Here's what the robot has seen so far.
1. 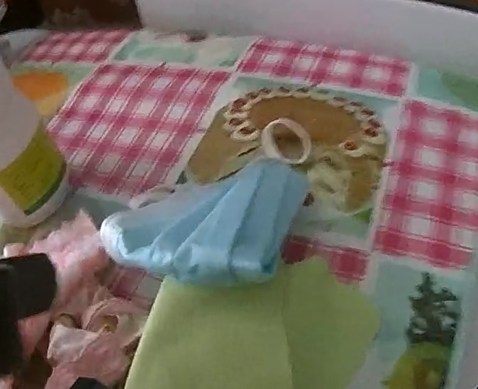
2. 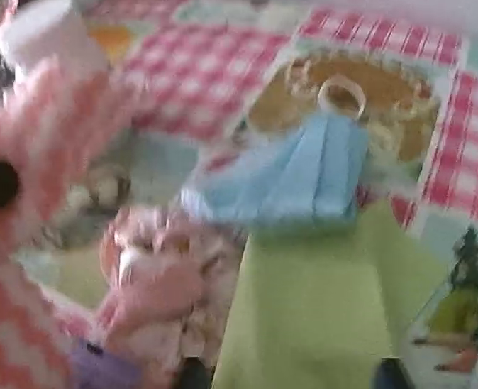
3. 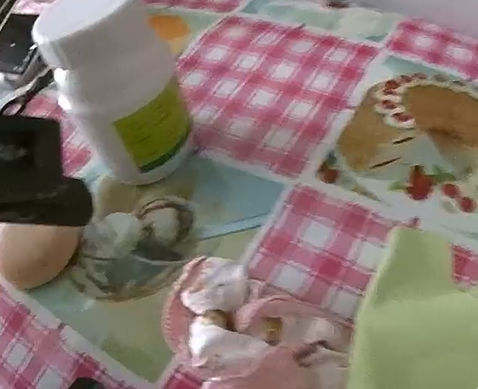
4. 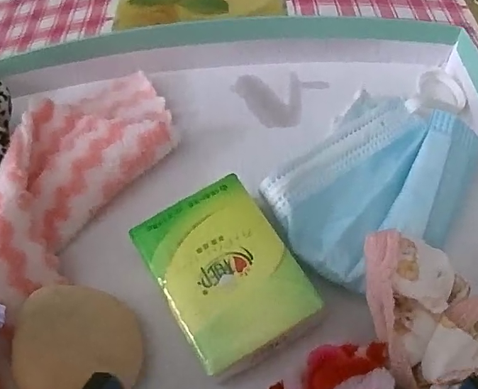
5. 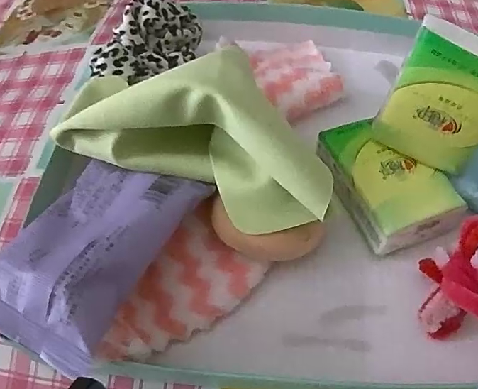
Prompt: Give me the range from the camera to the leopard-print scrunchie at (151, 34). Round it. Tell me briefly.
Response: I'd say 24 cm.

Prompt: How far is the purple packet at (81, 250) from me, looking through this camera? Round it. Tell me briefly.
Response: 14 cm, roughly.

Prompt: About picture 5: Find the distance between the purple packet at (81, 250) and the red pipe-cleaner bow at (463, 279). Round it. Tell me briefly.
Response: roughly 14 cm

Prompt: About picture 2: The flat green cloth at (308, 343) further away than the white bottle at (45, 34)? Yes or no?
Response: no

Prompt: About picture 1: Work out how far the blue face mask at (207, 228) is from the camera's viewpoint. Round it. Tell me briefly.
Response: Approximately 17 cm.

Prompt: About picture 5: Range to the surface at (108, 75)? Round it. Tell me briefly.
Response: About 21 cm from the camera.

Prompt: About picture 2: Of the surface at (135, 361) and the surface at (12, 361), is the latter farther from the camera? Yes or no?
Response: no

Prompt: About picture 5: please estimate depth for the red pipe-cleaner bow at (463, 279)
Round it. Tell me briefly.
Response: The depth is 15 cm.

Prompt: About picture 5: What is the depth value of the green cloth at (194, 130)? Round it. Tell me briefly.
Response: 18 cm, roughly.

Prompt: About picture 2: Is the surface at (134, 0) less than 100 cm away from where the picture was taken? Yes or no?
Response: yes

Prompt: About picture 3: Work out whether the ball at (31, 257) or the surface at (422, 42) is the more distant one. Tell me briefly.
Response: The surface at (422, 42) is the more distant one.

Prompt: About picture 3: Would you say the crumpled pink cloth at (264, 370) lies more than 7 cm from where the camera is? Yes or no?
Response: yes

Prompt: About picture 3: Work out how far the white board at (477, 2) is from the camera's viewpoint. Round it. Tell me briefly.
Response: Maybe 29 cm.

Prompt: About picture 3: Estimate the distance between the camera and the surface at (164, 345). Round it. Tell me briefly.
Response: That's 18 cm.

